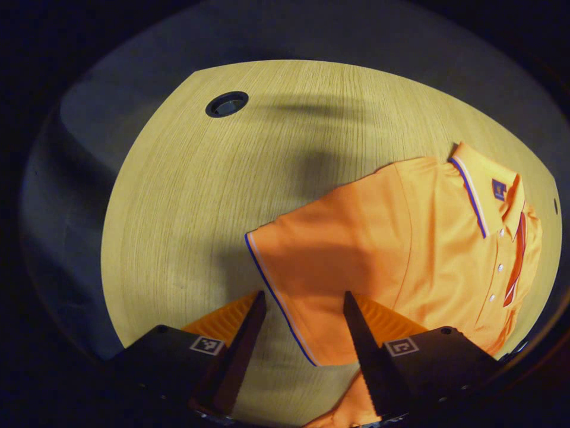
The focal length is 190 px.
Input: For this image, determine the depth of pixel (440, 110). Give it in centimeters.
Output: 16.8
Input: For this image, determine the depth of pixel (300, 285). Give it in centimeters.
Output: 13.7
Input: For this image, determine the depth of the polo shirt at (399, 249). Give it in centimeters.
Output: 13.6
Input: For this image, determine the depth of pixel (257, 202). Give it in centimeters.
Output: 16.0
